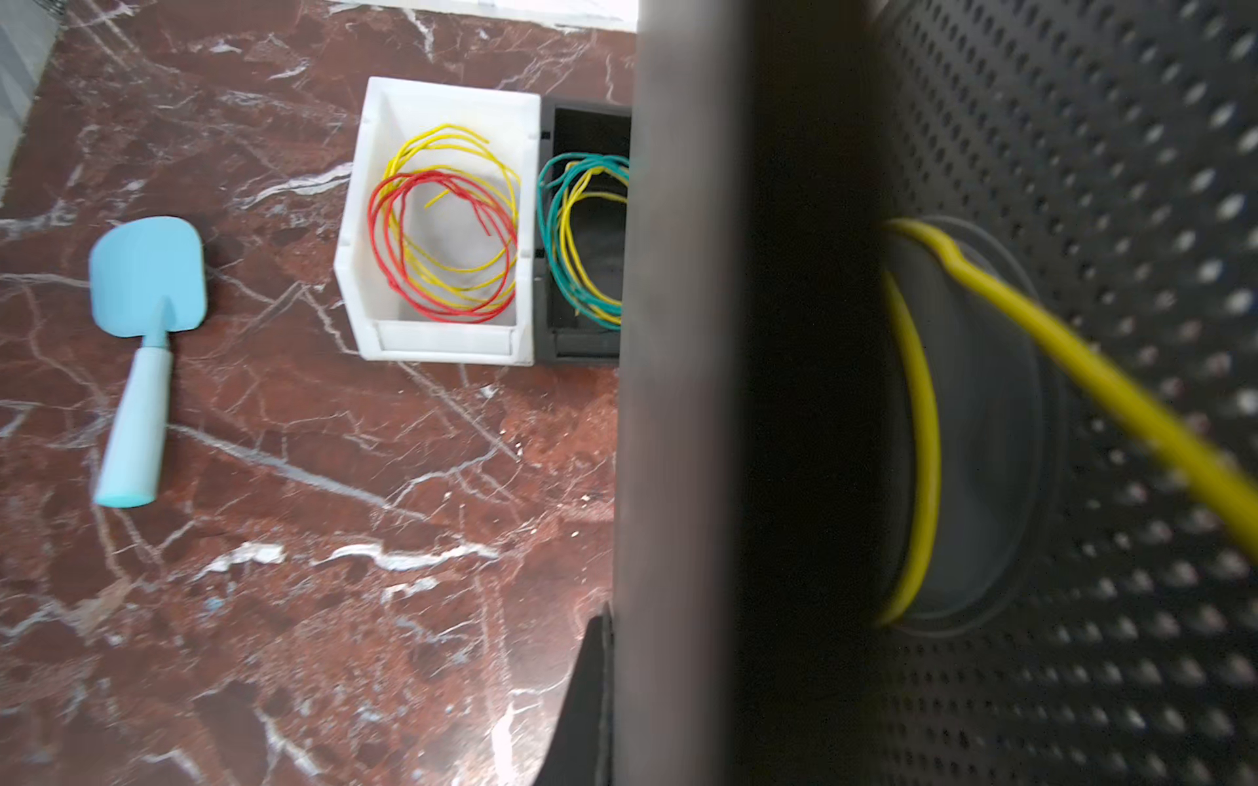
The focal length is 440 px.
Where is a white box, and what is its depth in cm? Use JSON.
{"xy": [443, 351], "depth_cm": 31.6}
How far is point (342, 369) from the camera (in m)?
0.340
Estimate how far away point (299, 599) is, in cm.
30.1
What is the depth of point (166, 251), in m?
0.328
